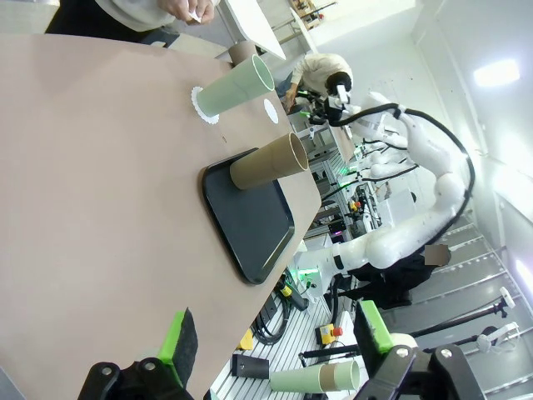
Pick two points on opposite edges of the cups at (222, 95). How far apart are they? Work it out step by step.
Physical size ≈ 18.6 cm
Edges: (196, 110), (269, 69)
Size in pixels = √((269 - 196)² + (110 - 69)²) = 84 px
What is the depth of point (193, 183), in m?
0.54
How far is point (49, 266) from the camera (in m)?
0.27
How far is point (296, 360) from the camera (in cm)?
93.7
